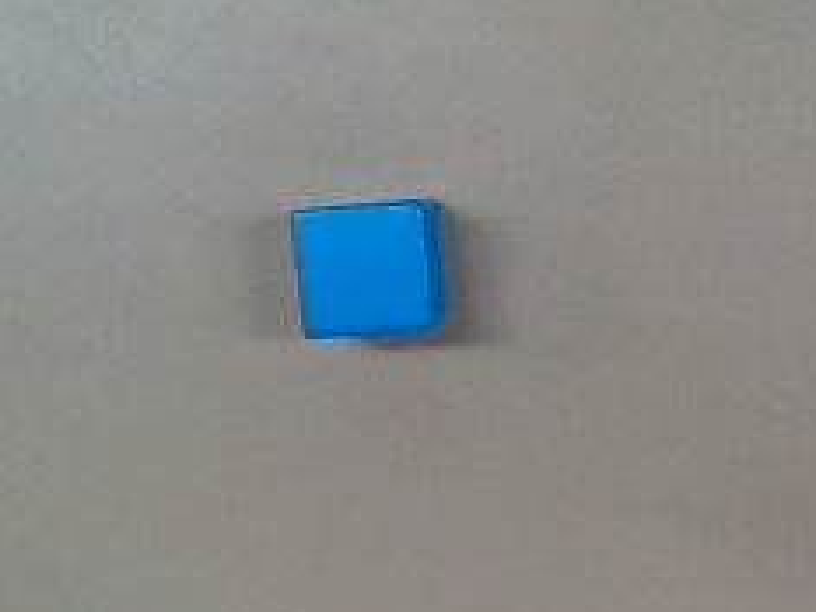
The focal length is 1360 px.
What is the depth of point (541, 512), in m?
0.57
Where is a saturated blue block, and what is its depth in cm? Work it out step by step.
Location: (365, 260)
Edge pixels: (297, 274), (441, 265)
Span in pixels = sqrt((441 - 297)**2 + (274 - 265)**2) = 144 px
Physical span ~ 5.4 cm
Depth = focal length * physical span / span in pixels = 1360 * 5.4 / 144 = 51.0 cm
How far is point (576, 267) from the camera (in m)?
0.55
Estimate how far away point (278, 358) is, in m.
0.56
